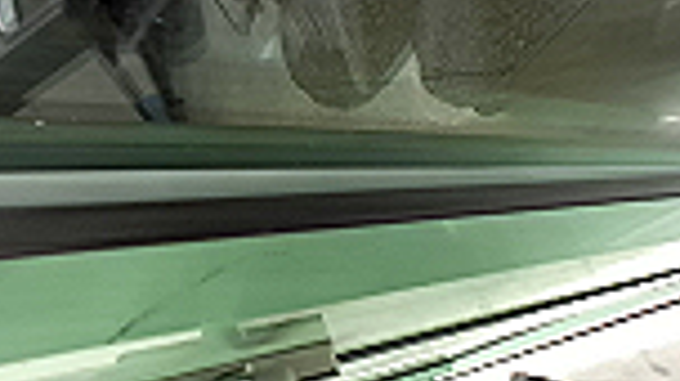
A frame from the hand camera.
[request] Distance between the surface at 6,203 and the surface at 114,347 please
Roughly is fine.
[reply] 7 centimeters
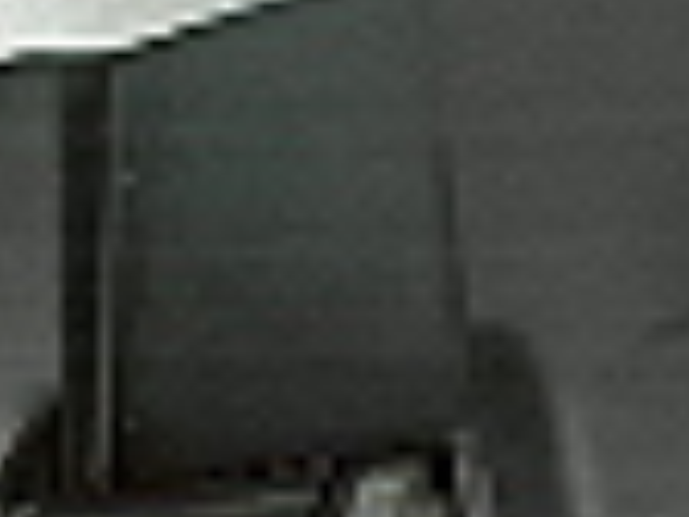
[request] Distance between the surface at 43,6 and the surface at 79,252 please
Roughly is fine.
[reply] 40 centimeters
